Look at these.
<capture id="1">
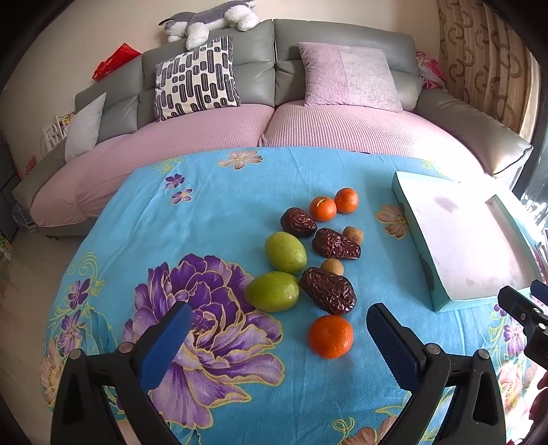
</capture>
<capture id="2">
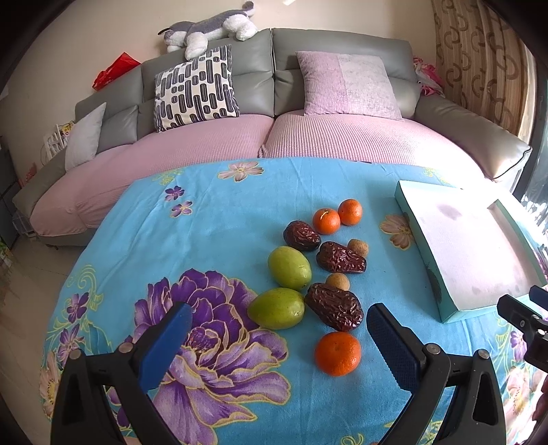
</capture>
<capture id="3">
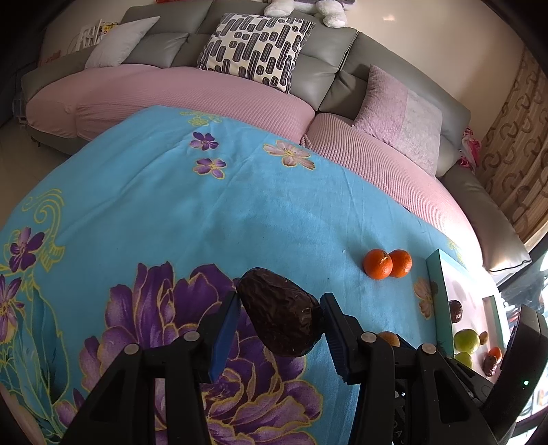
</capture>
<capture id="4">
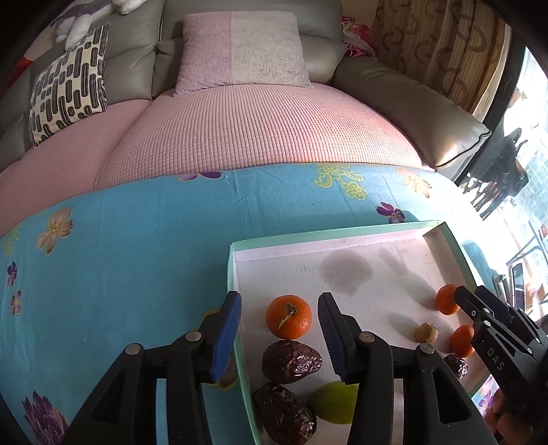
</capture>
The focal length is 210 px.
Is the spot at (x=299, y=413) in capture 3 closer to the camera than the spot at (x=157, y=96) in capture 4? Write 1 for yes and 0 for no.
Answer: 1
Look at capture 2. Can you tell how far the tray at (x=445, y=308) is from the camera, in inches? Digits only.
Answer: 6.3
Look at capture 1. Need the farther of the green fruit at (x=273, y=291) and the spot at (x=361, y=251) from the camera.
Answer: spot at (x=361, y=251)
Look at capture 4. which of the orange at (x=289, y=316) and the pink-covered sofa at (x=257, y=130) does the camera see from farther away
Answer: pink-covered sofa
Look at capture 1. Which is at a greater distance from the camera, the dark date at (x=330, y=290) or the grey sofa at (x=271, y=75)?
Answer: grey sofa
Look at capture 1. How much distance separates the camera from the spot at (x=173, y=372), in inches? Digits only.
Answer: 6.0
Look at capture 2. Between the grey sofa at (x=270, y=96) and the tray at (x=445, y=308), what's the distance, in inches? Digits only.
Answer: 40.2
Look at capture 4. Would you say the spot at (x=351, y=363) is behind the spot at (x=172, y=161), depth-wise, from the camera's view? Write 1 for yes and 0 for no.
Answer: 0
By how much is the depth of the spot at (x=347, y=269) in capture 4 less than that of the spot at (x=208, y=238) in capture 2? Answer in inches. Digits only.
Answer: 2.7
